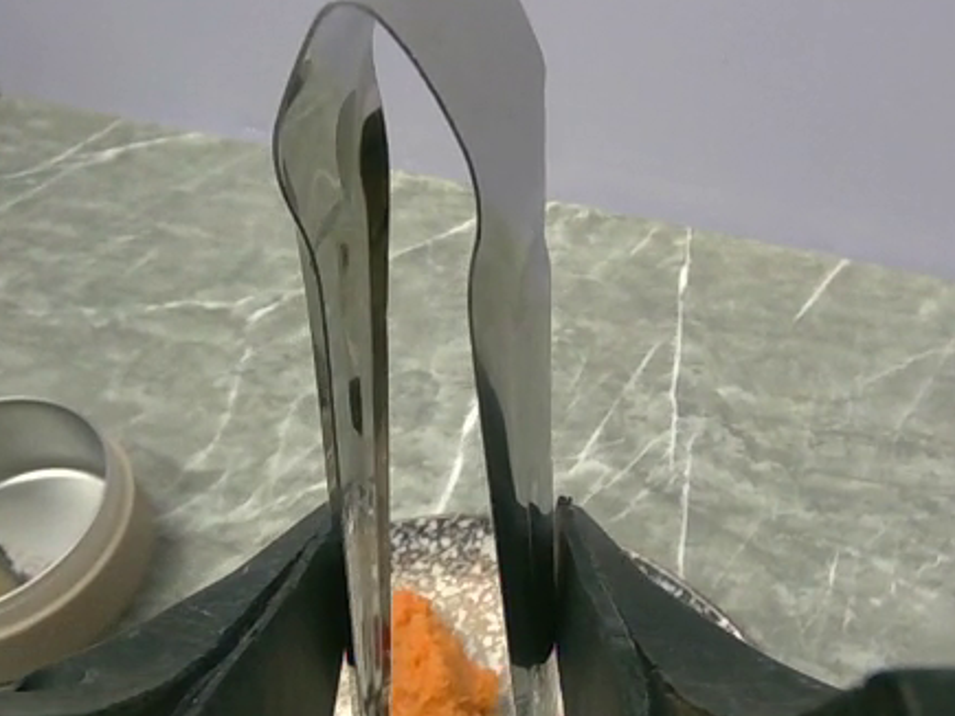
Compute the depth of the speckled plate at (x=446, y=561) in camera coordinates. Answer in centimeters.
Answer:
roughly 36.3 cm
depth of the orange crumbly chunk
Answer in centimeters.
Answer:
roughly 30.1 cm
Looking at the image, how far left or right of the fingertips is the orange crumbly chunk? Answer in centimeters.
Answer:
left by 0.8 cm
